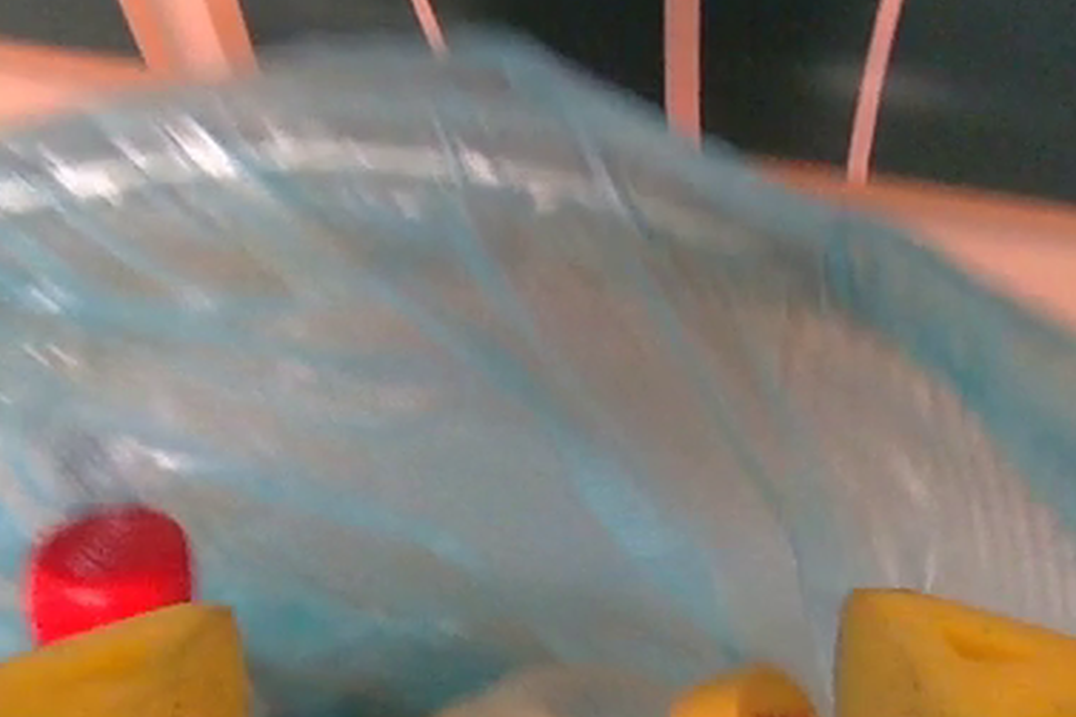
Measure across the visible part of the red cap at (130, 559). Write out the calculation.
Physical size ≈ 2.9 cm
Endpoints: (29, 591), (187, 542)
Size in pixels = √((187 - 29)² + (591 - 542)²) = 165 px
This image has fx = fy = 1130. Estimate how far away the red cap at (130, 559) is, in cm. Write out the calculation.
Depth = focal length × physical size / size in pixels = 1130 × 2.9 / 165 = 19.9 cm
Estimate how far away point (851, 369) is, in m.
0.137
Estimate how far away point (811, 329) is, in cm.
14.0
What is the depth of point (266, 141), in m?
0.152
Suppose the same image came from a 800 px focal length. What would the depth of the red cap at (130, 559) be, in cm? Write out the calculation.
Depth = focal length × physical size / size in pixels = 800 × 2.9 / 165 = 14.1 cm
